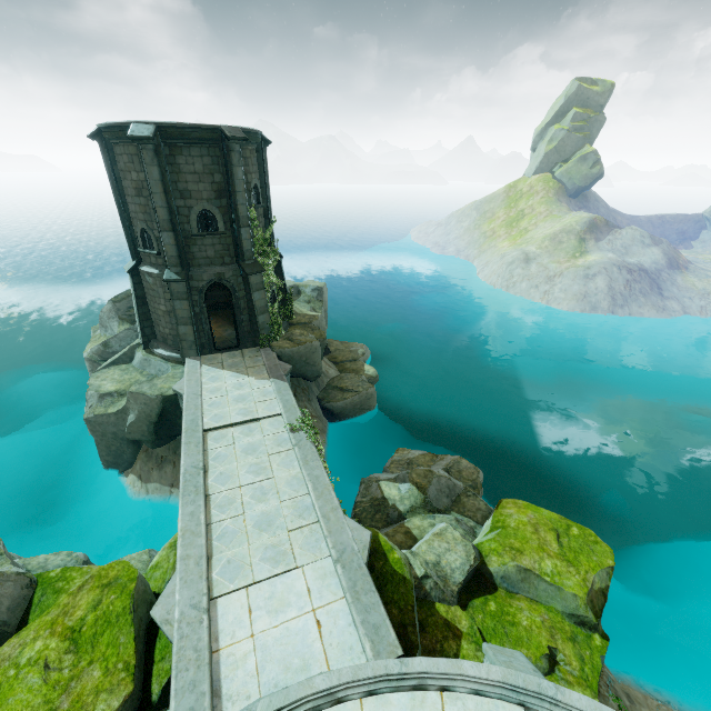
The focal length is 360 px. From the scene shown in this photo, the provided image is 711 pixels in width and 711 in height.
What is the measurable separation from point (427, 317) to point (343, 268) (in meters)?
25.6

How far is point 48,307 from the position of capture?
62031 mm

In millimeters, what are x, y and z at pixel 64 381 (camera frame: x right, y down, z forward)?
(-24899, 2238, 30469)

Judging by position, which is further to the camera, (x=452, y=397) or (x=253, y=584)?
(x=452, y=397)

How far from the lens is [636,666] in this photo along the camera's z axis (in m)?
11.3

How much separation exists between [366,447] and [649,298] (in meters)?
36.2

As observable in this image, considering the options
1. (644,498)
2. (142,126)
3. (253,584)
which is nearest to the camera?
(253,584)

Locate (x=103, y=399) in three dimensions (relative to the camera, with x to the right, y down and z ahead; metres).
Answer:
(-12.04, 2.10, 17.02)

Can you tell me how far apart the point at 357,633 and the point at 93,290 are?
274 feet

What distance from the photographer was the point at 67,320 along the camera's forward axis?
57.8 metres

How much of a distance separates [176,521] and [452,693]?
44.3 feet

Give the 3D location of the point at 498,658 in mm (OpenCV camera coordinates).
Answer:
(3057, 6483, 7613)

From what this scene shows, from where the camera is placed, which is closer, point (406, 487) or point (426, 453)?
point (406, 487)

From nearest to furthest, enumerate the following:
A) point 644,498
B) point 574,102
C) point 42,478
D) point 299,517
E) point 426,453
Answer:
point 299,517 < point 426,453 < point 42,478 < point 644,498 < point 574,102

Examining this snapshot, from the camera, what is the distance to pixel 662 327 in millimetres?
35500

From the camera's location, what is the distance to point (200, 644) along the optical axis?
7023 mm

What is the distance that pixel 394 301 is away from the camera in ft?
180

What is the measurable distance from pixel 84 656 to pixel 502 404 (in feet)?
109

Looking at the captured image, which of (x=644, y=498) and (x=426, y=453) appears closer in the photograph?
(x=426, y=453)

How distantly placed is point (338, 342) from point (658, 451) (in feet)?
87.7

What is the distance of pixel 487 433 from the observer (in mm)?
31156

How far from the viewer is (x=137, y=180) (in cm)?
1493

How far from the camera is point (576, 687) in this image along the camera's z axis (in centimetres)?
876
